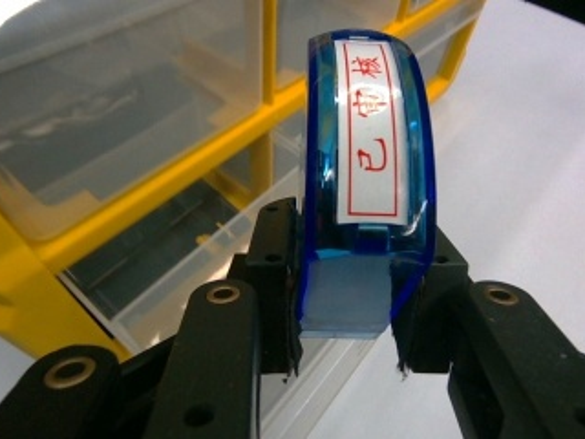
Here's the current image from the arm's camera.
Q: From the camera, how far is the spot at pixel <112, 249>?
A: 0.248 meters
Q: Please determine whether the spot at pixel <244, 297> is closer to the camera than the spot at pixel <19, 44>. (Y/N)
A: Y
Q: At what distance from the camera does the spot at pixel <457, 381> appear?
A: 0.073 meters
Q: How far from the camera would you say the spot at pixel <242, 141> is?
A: 0.188 meters
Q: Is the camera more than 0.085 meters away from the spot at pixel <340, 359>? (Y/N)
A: Y
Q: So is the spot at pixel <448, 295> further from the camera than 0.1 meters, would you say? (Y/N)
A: N
